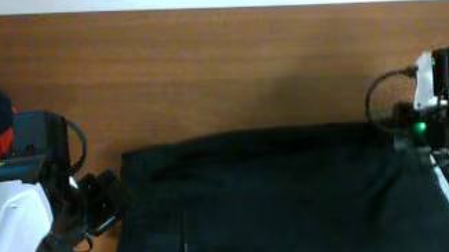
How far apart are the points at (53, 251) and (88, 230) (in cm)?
5.1
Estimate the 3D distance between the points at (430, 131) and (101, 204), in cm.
44.0
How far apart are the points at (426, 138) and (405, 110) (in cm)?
5.3
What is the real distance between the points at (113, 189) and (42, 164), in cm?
20.4
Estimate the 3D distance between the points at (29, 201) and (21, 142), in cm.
13.5
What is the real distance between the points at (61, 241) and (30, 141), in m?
0.154
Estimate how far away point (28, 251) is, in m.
0.567
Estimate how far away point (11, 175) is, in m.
0.607
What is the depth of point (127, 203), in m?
0.815
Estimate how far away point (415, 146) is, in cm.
88.6
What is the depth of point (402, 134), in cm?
87.9
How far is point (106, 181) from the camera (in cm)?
83.1
